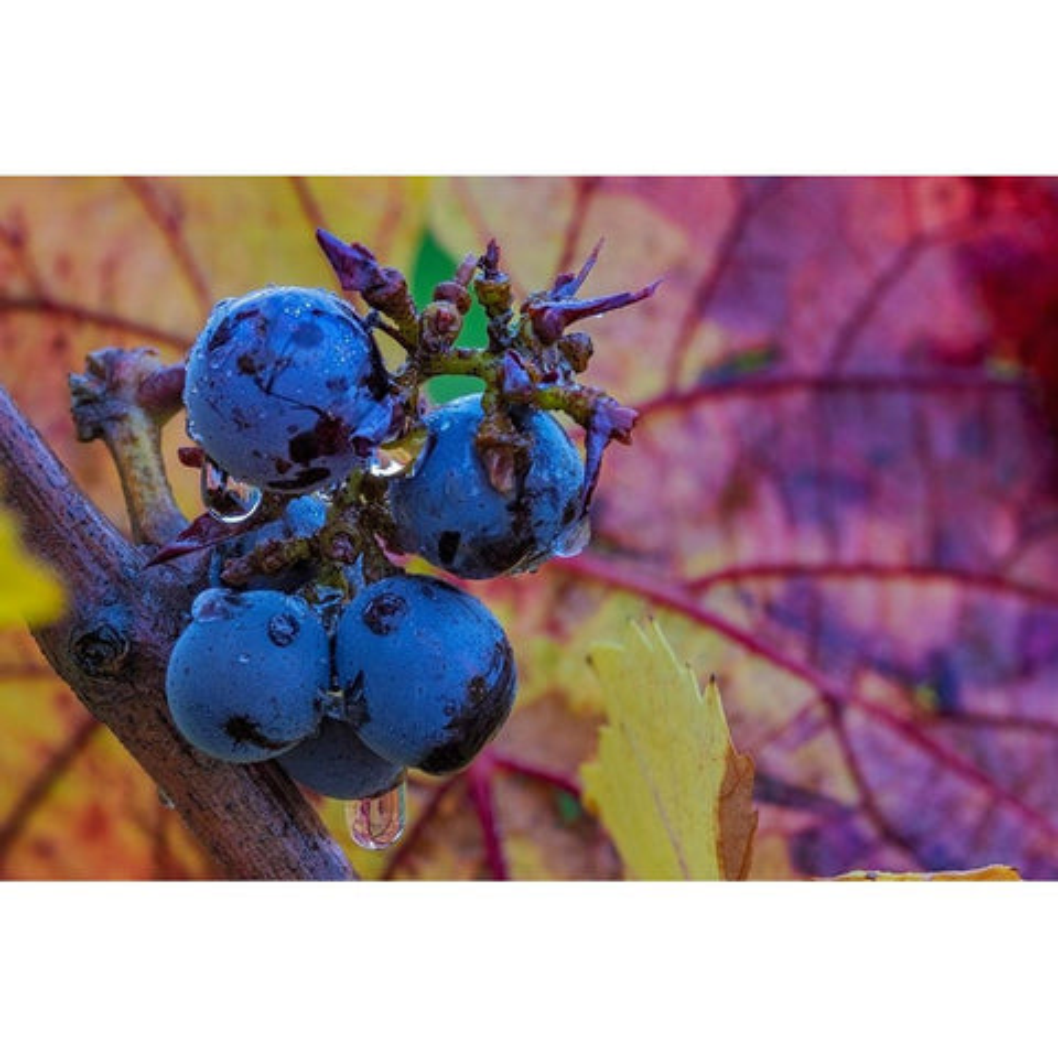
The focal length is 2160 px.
Measured along its longest side, the cluster of berry at pixel [360, 508] is about 3.4 centimetres.
A grasp on the blue grape at pixel [287, 389] requires a jaw opening of about 1.2 centimetres.
The cluster of berry at pixel [360, 508] appears at a camera distance of 13.3 centimetres.
Straight-line distance, the cluster of berry at pixel [360, 508] to the blue grape at pixel [287, 389]: 1.1 centimetres.
The scene depth at the blue grape at pixel [287, 389] is 12.4 centimetres.
